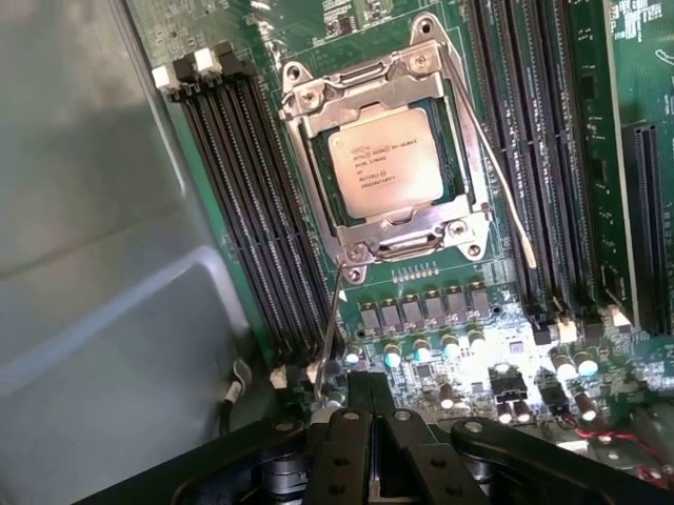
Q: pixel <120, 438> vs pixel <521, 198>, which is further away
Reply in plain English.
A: Given pixel <120, 438> and pixel <521, 198>, the farther one from the lens is pixel <521, 198>.
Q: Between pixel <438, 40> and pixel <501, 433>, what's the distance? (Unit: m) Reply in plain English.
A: A string stretched from pixel <438, 40> to pixel <501, 433> would measure 0.142 metres.
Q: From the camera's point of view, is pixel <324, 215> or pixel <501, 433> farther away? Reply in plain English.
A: Of pixel <501, 433> and pixel <324, 215>, the camera is farther from pixel <324, 215>.
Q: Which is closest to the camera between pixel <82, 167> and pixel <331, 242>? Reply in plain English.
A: Between pixel <82, 167> and pixel <331, 242>, the one closer to the camera is pixel <82, 167>.
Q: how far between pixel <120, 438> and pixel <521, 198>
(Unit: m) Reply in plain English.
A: The actual distance between pixel <120, 438> and pixel <521, 198> is close to 0.173 metres.
